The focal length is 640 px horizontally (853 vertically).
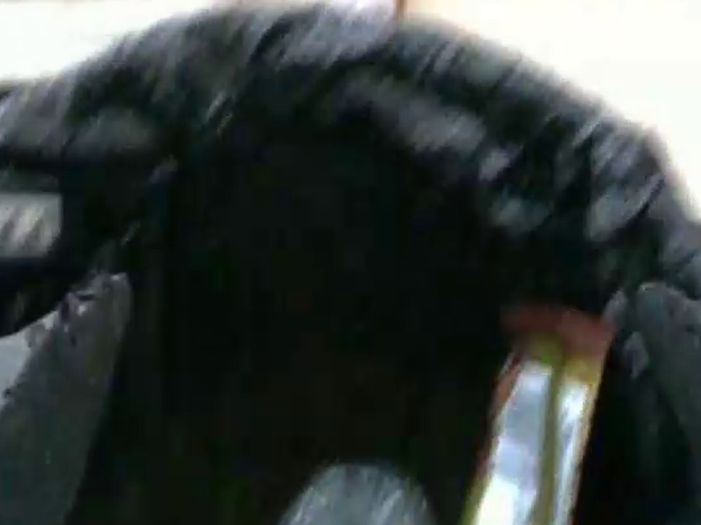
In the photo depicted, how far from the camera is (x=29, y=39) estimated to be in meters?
0.465

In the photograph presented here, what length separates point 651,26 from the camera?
0.496m

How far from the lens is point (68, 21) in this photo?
0.480 meters

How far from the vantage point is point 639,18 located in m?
0.500

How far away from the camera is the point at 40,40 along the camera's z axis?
0.471m
